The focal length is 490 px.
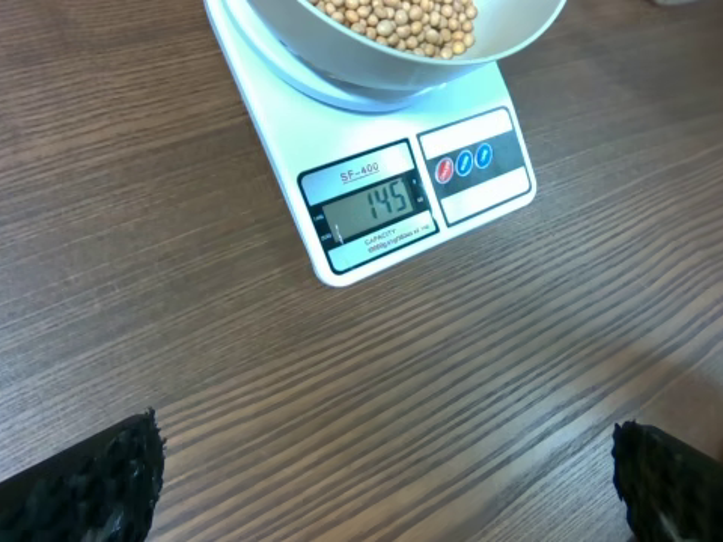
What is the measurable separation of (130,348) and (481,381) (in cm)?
19.1

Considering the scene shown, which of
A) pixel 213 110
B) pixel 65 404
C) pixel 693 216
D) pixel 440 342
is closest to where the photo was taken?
pixel 65 404

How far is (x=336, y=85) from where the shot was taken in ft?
0.78

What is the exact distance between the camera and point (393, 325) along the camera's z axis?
0.913 feet

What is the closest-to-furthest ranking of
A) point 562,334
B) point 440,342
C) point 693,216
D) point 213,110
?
point 213,110 → point 440,342 → point 562,334 → point 693,216

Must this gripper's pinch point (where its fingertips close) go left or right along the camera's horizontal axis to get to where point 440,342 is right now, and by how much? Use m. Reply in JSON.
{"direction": "right", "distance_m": 0.040}

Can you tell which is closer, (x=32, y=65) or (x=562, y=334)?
(x=32, y=65)

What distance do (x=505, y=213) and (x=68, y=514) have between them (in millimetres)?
264

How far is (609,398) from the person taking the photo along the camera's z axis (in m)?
0.32

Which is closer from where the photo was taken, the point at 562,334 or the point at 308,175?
the point at 308,175

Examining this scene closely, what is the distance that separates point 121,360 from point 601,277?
296 millimetres

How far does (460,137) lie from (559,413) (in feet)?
0.61

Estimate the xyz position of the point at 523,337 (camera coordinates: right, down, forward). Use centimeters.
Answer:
(10.3, 4.3, 30.4)

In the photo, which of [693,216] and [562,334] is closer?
[562,334]

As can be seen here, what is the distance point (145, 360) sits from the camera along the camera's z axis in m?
0.24

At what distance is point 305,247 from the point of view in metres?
0.27

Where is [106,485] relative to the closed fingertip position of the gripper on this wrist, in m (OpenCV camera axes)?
(-0.048, 0.001, -0.013)

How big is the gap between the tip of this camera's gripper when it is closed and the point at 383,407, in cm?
18.2

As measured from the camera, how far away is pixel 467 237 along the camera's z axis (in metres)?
0.30

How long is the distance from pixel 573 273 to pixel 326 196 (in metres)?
0.18

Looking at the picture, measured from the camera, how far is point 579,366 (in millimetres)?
315

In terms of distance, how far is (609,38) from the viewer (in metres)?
0.35

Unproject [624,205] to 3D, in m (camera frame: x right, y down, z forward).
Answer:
(0.192, -0.048, 0.341)

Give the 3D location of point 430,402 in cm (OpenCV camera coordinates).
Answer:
(4.0, 7.6, 28.1)

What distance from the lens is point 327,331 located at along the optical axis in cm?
26.6

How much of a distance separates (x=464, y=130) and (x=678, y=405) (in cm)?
25.8

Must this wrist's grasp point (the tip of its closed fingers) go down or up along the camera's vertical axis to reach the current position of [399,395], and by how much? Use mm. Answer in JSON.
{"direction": "down", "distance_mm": 36}
